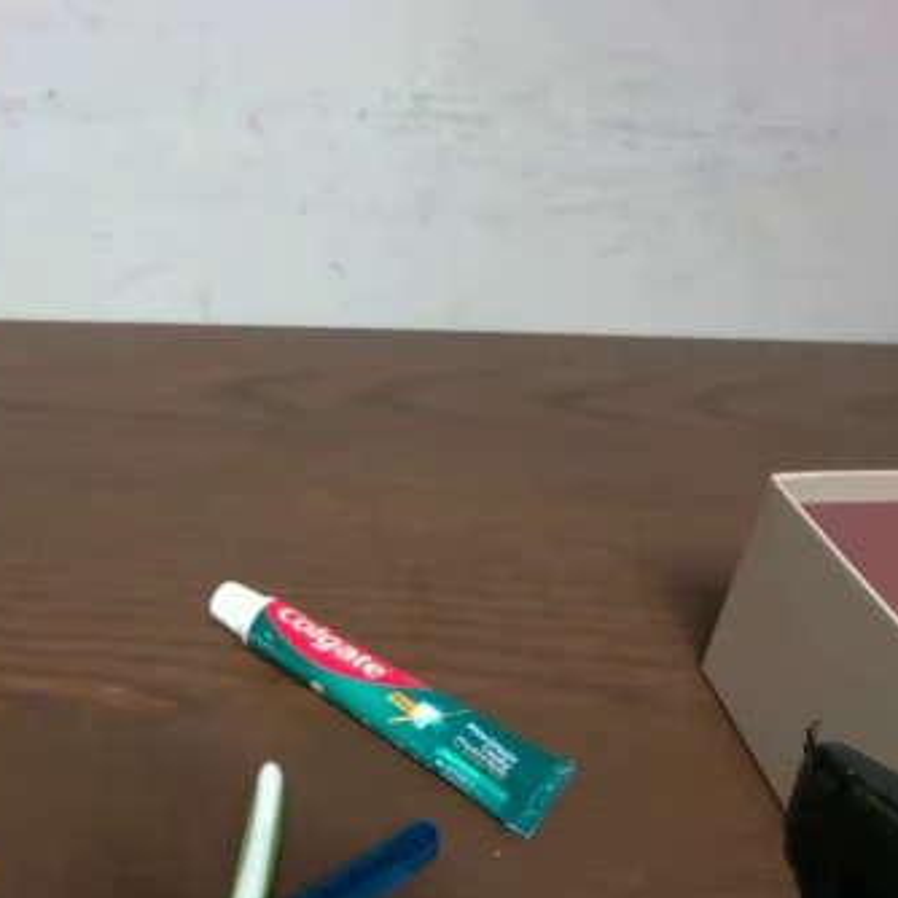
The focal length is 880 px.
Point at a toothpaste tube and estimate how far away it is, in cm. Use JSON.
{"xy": [461, 743], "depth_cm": 29.1}
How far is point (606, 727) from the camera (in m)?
0.316
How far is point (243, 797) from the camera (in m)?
0.284
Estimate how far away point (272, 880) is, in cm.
25.9
